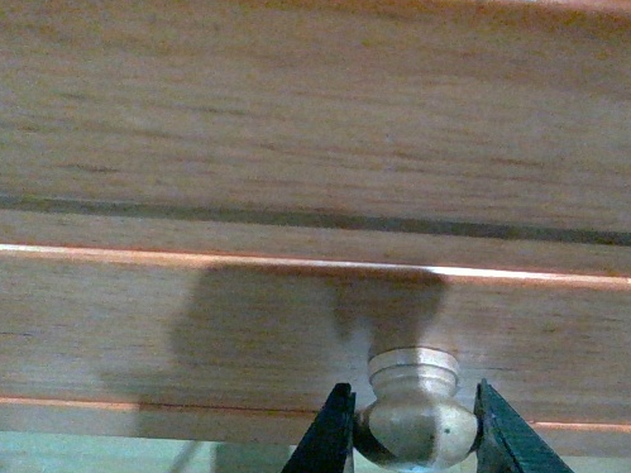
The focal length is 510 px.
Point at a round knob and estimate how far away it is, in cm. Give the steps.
Position in the image: (415, 429)
Opposite edges: (414, 472), (422, 345)
Size in pixels = sqrt((422 - 414)**2 + (472 - 345)**2) = 127 px
Physical size ~ 2.3 cm
Distance = focal length * physical size / size in pixels = 510 * 2.3 / 127 = 9.2 cm
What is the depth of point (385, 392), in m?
0.09
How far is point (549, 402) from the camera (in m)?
0.12
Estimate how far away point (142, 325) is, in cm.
9.1
